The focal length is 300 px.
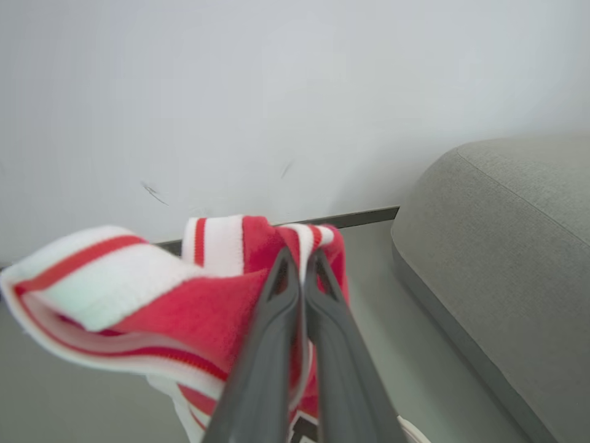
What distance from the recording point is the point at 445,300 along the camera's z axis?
520 mm

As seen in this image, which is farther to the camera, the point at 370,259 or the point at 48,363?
the point at 370,259

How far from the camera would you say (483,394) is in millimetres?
514

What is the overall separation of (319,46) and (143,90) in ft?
0.95

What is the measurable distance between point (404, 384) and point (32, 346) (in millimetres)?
650

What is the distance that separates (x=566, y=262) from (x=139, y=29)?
638 millimetres

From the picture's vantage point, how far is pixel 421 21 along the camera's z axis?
0.53 meters

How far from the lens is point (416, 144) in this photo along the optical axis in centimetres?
72.8

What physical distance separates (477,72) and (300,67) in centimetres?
41.3

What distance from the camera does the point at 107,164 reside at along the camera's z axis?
0.51m

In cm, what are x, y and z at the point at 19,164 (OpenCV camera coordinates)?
(-42.6, -8.9, 46.4)

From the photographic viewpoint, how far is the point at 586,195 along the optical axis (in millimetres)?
380

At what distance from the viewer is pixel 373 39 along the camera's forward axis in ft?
1.73

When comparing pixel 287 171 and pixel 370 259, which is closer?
pixel 287 171

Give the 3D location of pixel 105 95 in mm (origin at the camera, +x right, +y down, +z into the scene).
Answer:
(-280, -187, 450)

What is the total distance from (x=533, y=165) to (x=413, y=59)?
298 millimetres

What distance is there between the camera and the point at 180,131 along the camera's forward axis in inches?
20.52

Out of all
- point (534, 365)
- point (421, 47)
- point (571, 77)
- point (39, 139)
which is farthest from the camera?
point (571, 77)

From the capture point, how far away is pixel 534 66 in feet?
2.23

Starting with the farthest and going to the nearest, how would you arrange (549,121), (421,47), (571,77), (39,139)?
(549,121) → (571,77) → (421,47) → (39,139)

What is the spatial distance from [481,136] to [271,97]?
59.1cm

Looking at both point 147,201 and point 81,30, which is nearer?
point 81,30

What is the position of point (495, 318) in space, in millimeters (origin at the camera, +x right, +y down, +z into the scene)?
(302, 146, 427)
